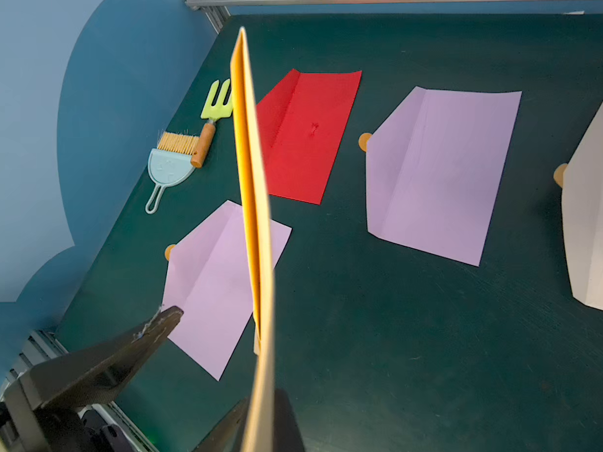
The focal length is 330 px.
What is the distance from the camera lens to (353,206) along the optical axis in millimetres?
472

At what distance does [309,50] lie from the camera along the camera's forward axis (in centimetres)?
60.6

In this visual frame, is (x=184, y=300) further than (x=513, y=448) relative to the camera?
Yes

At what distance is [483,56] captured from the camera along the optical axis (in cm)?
49.9

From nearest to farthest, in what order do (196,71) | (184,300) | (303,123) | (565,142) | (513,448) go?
(513,448) → (565,142) → (184,300) → (303,123) → (196,71)

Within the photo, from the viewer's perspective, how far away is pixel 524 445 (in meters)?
0.341

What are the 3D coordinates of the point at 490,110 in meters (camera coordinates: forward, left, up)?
(0.465, -0.239, 0.139)

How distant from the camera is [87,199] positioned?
0.577 metres

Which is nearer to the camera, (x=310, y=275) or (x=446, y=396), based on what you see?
(x=446, y=396)

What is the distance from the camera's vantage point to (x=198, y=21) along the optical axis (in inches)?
26.56

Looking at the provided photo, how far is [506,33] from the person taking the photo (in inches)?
19.73

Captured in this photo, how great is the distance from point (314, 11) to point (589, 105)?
442 millimetres

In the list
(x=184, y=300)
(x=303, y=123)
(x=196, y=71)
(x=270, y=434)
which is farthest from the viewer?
(x=196, y=71)

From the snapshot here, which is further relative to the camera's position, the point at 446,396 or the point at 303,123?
the point at 303,123

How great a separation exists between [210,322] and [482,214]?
0.377 meters

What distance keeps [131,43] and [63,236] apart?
35.6 cm

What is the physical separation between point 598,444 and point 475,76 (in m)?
0.404

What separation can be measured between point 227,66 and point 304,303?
0.485 m

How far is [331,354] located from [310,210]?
18.6 centimetres

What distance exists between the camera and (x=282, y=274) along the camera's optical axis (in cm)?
46.8

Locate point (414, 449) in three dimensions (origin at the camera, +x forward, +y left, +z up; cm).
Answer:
(36.0, -11.3, -21.4)

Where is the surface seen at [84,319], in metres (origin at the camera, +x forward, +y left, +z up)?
(0.545, 0.390, -0.156)

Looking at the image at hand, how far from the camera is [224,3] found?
0.636m
